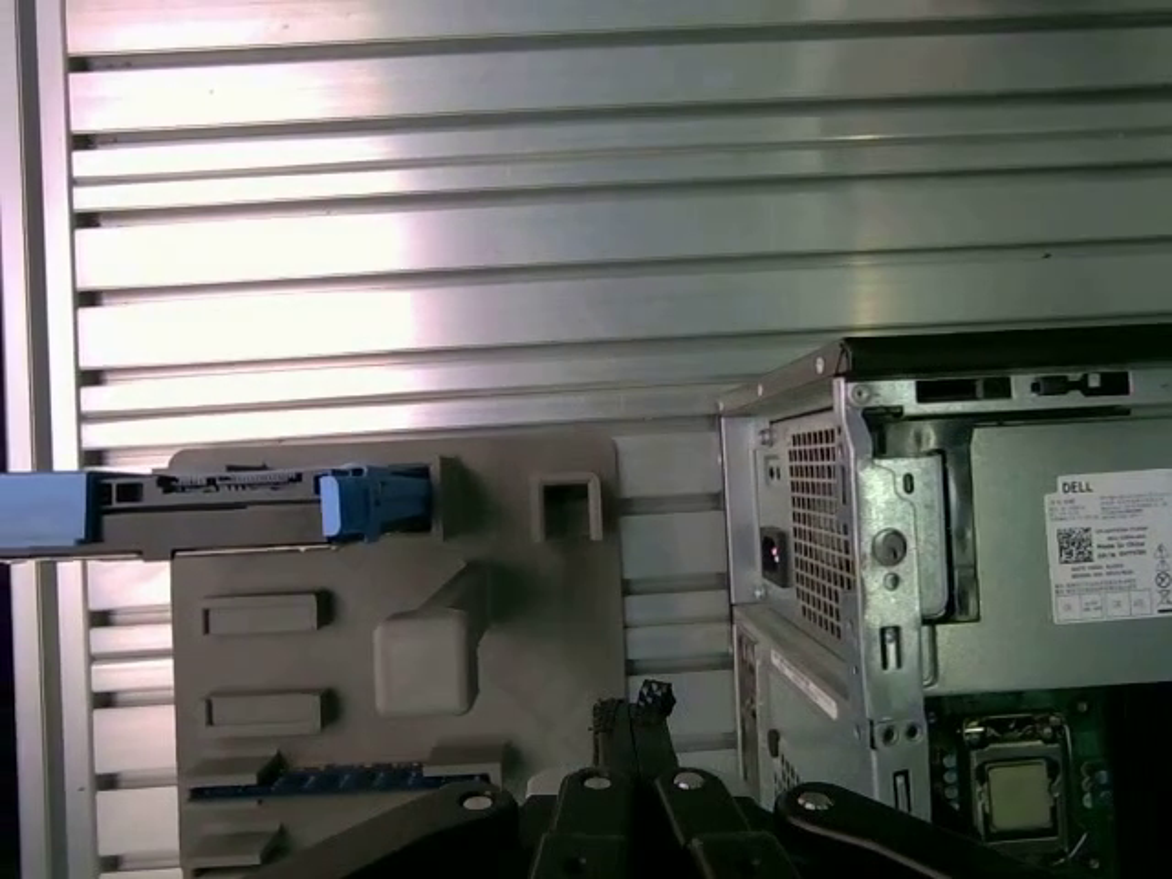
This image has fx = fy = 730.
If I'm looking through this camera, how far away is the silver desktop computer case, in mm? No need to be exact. 193
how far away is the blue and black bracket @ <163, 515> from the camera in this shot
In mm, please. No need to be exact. 204
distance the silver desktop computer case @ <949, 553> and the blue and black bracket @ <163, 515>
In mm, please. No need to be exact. 218
